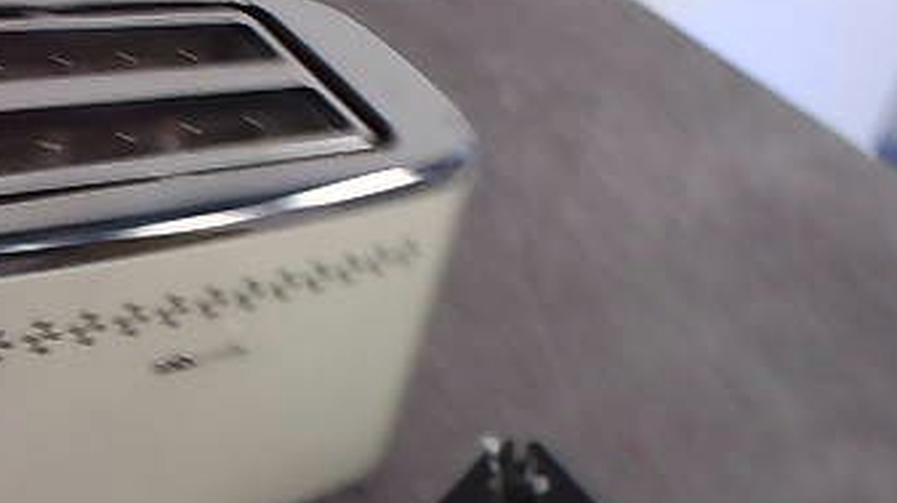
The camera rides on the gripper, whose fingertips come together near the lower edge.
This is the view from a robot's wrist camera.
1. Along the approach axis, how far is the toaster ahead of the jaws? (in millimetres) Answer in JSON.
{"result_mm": 201}
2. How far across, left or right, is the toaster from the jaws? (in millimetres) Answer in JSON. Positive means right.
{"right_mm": -133}
